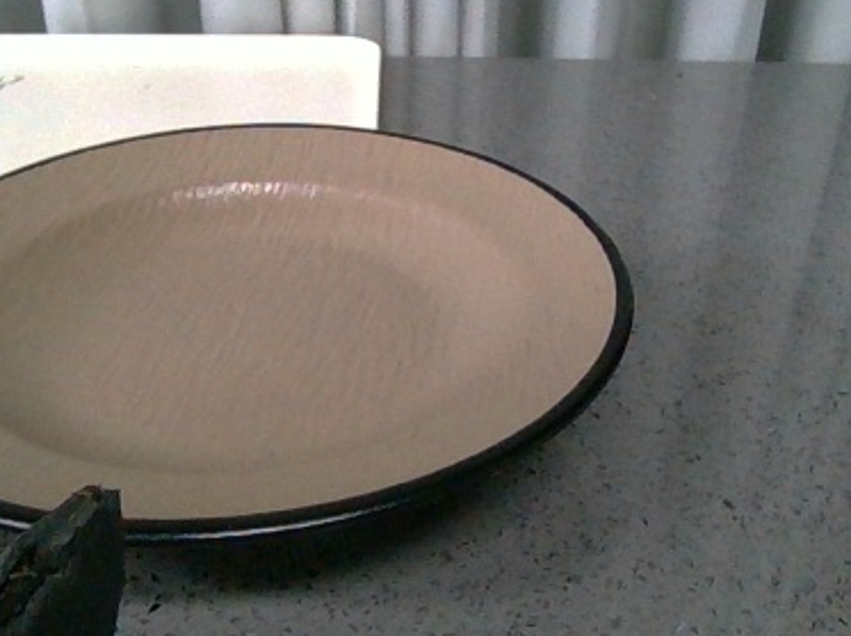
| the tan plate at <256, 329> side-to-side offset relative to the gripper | left by 5.4 cm |
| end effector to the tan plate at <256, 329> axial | 17.6 cm |
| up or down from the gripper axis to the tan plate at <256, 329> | down |
